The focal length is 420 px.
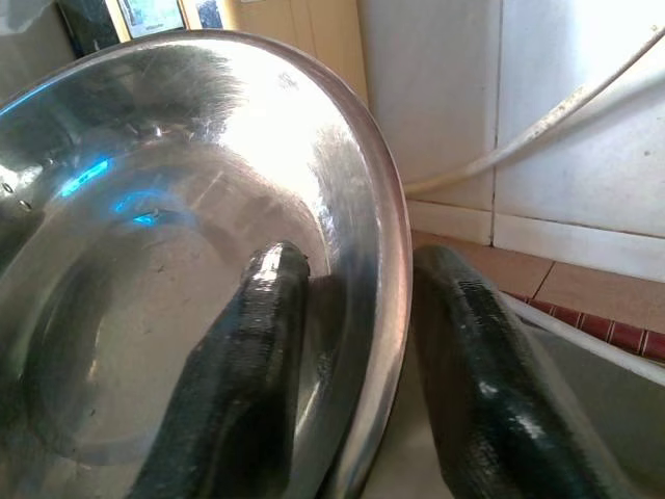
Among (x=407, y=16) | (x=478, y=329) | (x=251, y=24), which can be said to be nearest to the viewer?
(x=478, y=329)

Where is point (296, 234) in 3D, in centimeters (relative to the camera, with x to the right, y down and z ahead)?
(-1.1, -0.3, 12.8)

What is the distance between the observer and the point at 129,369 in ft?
0.434

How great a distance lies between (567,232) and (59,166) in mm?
364

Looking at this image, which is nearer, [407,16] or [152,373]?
[152,373]

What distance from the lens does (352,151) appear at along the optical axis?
0.334ft

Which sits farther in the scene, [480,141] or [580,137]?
[480,141]

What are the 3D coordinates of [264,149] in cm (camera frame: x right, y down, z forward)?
(-2.2, -3.2, 14.1)

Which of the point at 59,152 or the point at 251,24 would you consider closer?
the point at 59,152

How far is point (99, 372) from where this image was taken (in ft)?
0.446

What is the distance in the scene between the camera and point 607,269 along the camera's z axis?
344 millimetres

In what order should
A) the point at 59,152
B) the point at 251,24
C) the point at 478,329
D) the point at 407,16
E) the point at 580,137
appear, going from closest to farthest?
the point at 478,329, the point at 59,152, the point at 251,24, the point at 580,137, the point at 407,16

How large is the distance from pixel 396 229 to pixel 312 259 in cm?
4.3

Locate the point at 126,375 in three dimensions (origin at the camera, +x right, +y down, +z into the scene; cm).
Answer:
(-6.5, 4.2, 13.2)

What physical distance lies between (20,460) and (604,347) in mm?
318

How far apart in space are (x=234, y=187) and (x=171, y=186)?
3.0cm

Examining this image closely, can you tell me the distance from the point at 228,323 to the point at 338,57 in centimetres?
32.2

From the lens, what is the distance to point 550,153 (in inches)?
13.12

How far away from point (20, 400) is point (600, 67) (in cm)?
37.1

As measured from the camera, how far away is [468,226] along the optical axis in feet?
1.350

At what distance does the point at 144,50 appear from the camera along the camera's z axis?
0.477 feet

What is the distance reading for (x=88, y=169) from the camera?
6.68 inches

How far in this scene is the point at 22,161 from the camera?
6.45 inches
